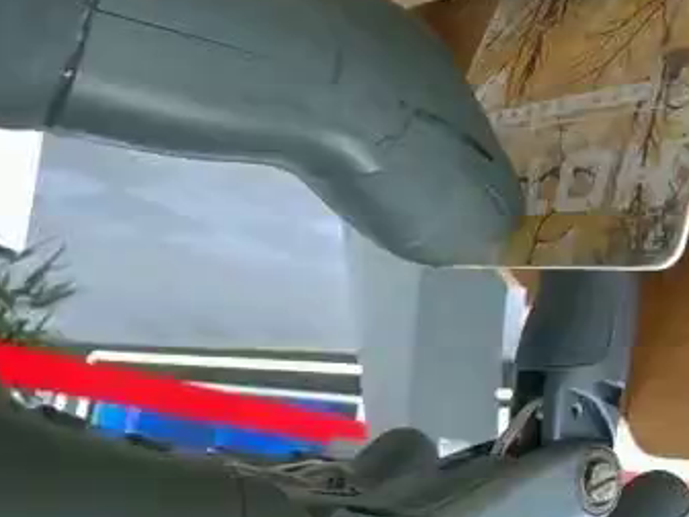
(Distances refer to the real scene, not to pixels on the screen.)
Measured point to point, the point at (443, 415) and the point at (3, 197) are two hundred twelve centimetres apart.
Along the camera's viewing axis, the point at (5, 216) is two hundred ninety-nine centimetres out.
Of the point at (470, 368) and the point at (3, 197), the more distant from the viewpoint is the point at (3, 197).
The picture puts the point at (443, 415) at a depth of one hundred twenty-eight centimetres.
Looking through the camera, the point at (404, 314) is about one hundred twenty-eight centimetres away.
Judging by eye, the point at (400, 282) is one hundred thirty-one centimetres from the camera.
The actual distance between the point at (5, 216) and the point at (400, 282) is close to two hundred three centimetres.
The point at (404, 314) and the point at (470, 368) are fourteen centimetres apart.
